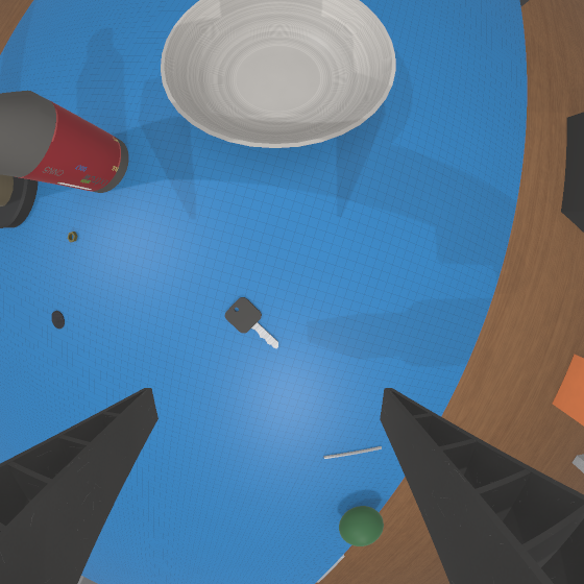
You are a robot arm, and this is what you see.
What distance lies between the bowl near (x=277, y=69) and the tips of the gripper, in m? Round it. The bowl near (x=277, y=69) is located 0.26 meters from the end effector's fingertips.
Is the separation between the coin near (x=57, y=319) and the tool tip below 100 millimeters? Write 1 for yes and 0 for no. 0
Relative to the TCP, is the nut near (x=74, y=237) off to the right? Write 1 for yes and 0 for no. 0
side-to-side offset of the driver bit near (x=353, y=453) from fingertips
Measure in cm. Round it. To be in line with the driver bit near (x=353, y=453), the fingertips should slide 8 centimeters right.
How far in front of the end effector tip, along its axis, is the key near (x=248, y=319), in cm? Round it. The forward distance from the fingertips along the tool axis to the key near (x=248, y=319) is 13 centimeters.
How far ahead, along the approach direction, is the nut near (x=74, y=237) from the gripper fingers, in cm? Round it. Depth-wise, along the approach, the nut near (x=74, y=237) lies in front of the fingers by 13 centimeters.
